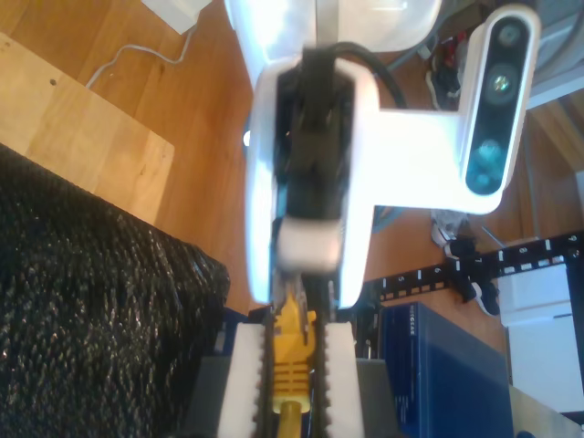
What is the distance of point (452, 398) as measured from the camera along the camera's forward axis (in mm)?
571

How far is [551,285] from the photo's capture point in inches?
117.30

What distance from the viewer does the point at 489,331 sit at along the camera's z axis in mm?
3138

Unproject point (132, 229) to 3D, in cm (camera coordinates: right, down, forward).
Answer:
(-17.3, 1.4, 58.0)

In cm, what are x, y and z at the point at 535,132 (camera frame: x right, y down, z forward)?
(173.1, -61.1, 410.1)

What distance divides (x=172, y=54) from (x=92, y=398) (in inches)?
63.23

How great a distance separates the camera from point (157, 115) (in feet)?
5.947

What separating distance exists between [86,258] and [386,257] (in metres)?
2.286

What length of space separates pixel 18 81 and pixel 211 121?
138.2 cm

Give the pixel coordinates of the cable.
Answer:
(294, 374)

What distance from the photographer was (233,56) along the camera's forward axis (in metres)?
2.171

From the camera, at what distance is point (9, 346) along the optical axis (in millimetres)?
470

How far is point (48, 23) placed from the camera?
158.0 cm

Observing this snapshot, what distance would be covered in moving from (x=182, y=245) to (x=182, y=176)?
1.249m

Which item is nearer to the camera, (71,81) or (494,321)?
(71,81)

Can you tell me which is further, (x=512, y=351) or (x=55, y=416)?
(x=512, y=351)

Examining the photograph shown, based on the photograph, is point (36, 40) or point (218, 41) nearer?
point (36, 40)

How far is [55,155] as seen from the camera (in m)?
0.642
